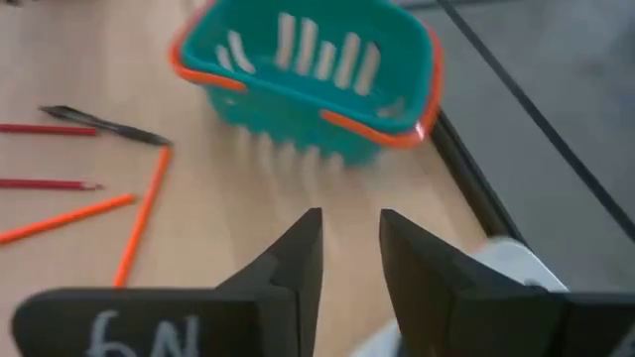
> Which is farther out, the teal basket near (x=309, y=69) or the pen near (x=104, y=123)?
the teal basket
> Which lies at a shorter distance from the camera: pixel (x=94, y=165) or pixel (x=618, y=207)?
pixel (x=94, y=165)
> Pixel (x=87, y=103) is how far from the pen near (x=104, y=123)?
about 3.9 centimetres
> For this image, determine the depth of pixel (x=468, y=218).
about 32.7 centimetres
> Would pixel (x=336, y=338) be more than 59 centimetres from the camera in this shot?
no
> Say which is nearer to the lens: pixel (x=275, y=286) or pixel (x=87, y=103).
pixel (x=275, y=286)
> So how far away from us is pixel (x=375, y=182) in this picture?
about 33.7 centimetres
> how far is the teal basket near (x=309, y=69) from pixel (x=94, y=165) in real life
about 25.3 centimetres
